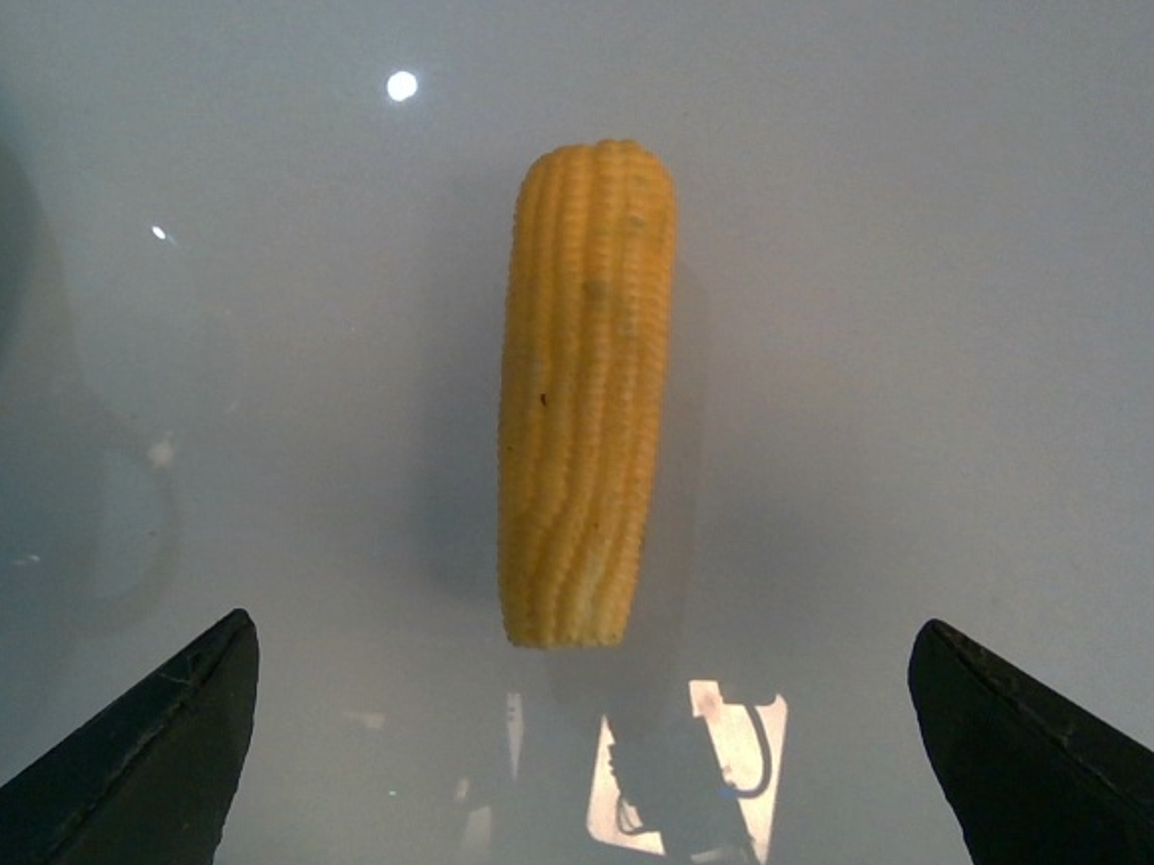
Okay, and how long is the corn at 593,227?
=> 13.8 cm.
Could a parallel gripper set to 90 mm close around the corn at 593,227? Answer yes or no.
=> Yes.
